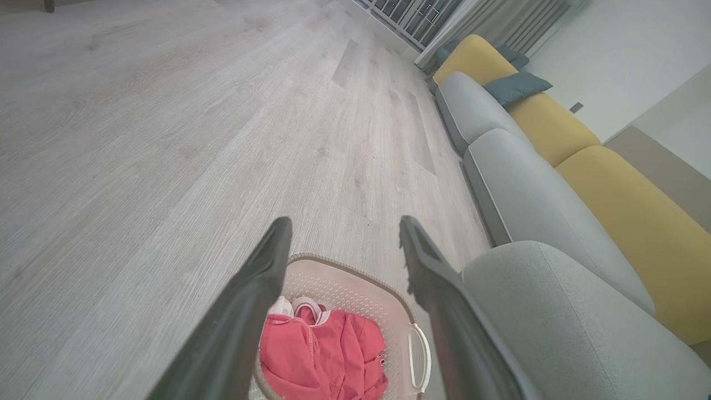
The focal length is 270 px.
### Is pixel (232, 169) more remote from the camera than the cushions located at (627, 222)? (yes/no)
no

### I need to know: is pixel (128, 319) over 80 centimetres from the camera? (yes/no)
no

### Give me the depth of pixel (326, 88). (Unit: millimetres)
around 1442 millimetres

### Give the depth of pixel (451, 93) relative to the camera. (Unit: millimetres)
around 2469 millimetres

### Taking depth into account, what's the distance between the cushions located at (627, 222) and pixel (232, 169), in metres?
around 1.921 metres

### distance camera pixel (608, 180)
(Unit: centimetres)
around 156.3 centimetres

